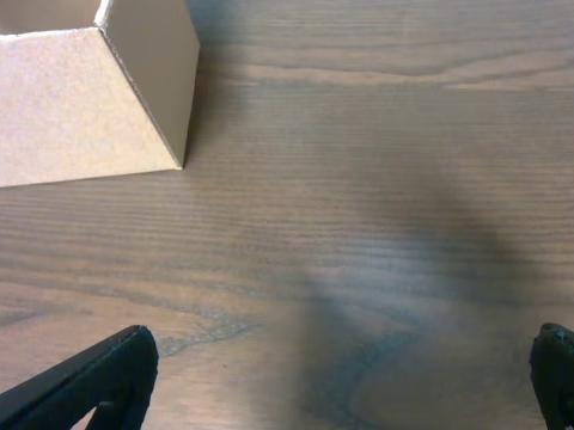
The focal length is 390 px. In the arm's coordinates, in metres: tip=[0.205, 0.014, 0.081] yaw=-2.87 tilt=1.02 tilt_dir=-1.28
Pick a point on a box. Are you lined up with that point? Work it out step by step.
Box: at (78, 66)
Going straight down, the gripper lands at: (346, 408)
Gap right in the image ~ -0.124 m
Gap up in the image ~ 0.133 m
Image right, in the arm's axes = (cos(yaw), sin(yaw)) = (cos(-2.87), sin(-2.87)) = (-0.963, -0.268)
Image up, in the arm's axes = (-sin(yaw), cos(yaw)) = (0.268, -0.963)
Move = gap right * image right + gap up * image up = -0.124 * (-0.963, -0.268) + 0.133 * (0.268, -0.963) = (0.155, -0.095) m
Goal = tip + move = (0.205, 0.014) + (0.155, -0.095) = (0.360, -0.081) m
Distance to move = sqrt(0.155**2 + (-0.095)**2) = 0.182 m
Lined up (within 0.02 m)? 0.182 >= 0.02, so no
